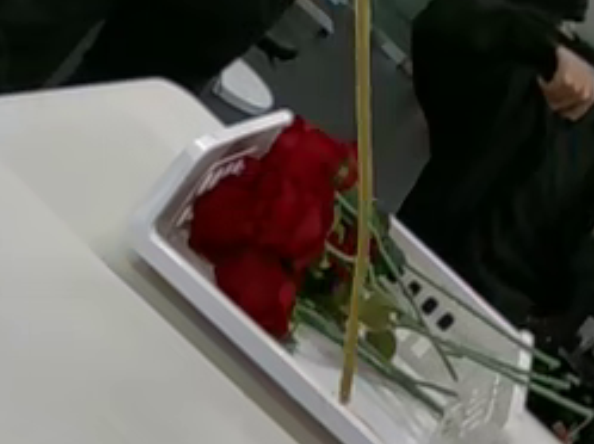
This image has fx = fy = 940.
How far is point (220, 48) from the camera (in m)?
1.48
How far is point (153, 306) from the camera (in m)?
0.78
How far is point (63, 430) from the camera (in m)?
0.60
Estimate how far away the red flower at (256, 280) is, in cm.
83.1
